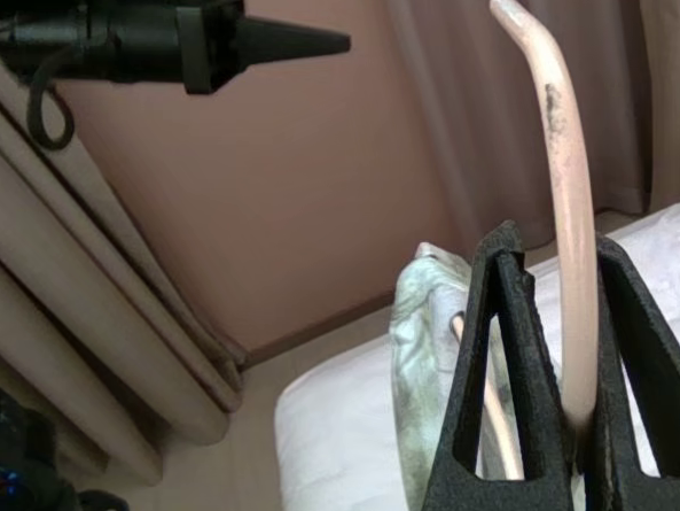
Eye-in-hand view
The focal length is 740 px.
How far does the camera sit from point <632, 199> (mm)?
~2021 mm.
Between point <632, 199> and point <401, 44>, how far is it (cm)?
~83.1 cm.
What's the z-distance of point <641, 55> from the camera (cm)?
~181.7 cm.
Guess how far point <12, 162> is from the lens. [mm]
~1679 mm.
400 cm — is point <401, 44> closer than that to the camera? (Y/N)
Y.
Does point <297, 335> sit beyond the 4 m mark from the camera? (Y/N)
N.
